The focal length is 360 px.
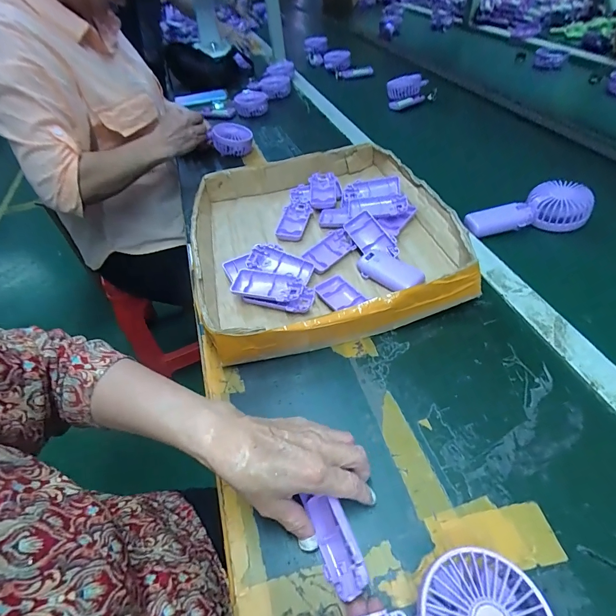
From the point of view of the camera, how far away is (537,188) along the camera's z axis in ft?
1.917

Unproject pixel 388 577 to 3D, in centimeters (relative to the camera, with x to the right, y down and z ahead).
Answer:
(6.6, 21.9, 29.0)

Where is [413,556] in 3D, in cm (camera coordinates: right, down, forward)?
(8.8, 20.6, 29.6)

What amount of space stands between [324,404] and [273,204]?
444 millimetres

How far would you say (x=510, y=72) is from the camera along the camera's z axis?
120.8 cm

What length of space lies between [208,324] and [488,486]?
327mm

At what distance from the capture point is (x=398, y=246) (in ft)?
1.735

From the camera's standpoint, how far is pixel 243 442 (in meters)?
0.275

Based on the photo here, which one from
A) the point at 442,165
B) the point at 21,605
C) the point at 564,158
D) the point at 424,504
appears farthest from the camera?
the point at 442,165

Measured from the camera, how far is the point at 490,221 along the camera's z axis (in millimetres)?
571

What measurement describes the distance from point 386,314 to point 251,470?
231mm

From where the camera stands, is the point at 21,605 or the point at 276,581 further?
the point at 276,581

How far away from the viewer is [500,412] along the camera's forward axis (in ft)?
1.231

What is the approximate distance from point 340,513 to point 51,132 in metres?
0.708

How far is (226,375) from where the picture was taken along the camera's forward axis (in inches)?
17.01

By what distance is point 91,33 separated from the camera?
2.167 feet

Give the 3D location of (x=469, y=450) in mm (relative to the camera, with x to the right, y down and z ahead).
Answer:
(159, 140, 351)

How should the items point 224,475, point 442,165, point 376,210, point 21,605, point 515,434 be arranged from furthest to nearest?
point 442,165, point 376,210, point 515,434, point 224,475, point 21,605

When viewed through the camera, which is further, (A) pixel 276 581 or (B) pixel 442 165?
(B) pixel 442 165

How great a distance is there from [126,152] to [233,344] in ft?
1.785

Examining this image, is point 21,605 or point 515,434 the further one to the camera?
point 515,434

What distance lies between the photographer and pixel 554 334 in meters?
0.426

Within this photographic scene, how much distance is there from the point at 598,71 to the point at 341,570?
1.408m
